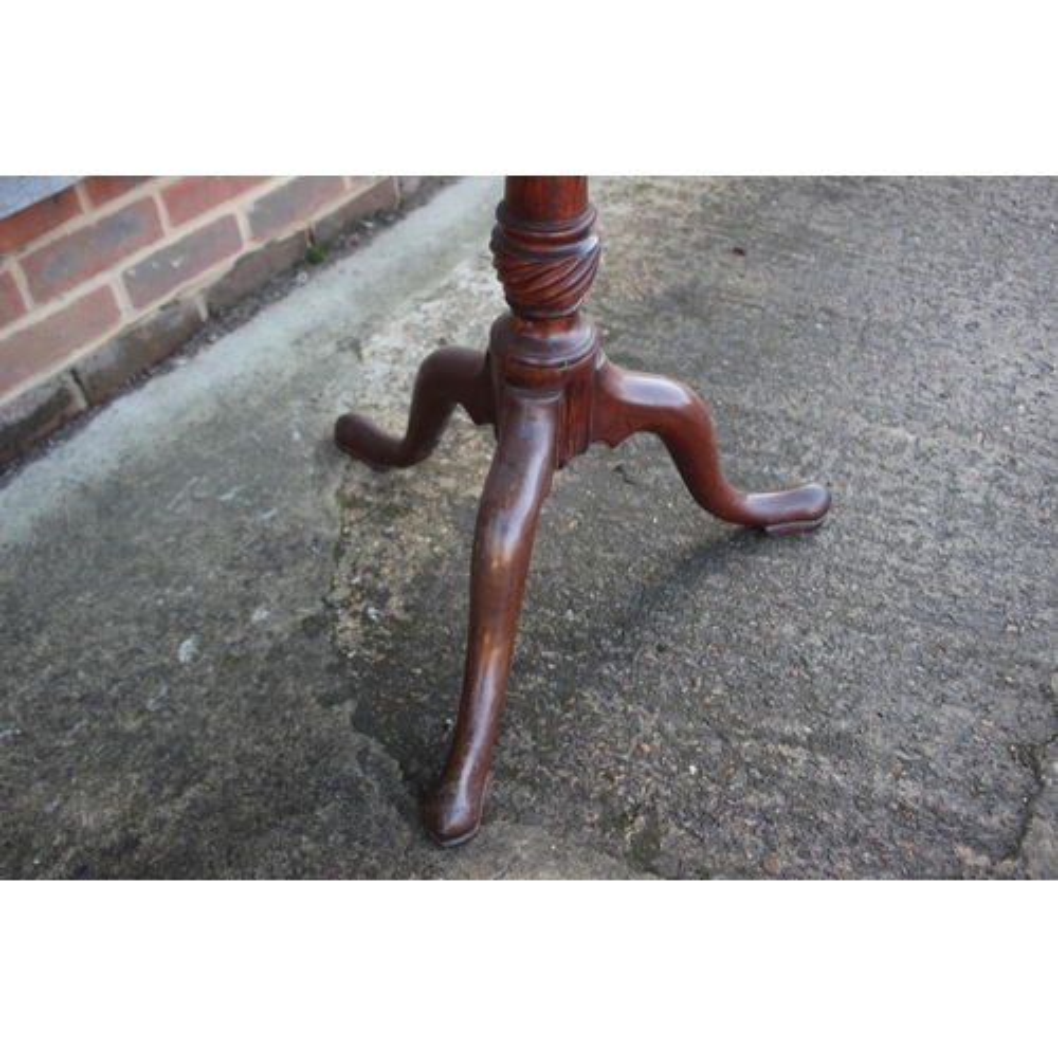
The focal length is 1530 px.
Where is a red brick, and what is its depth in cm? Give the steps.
Location: (92, 250)
Endpoints: (30, 282), (157, 212)
Apparent size = sqrt((157 - 30)^2 + (282 - 212)^2) = 145 px
True size ≈ 16.7 cm
Distance from the camera = focal length * true size / apparent size = 1530 * 16.7 / 145 = 176.2 cm
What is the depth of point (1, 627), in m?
1.562
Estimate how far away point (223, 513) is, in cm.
169.1
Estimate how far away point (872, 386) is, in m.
1.865
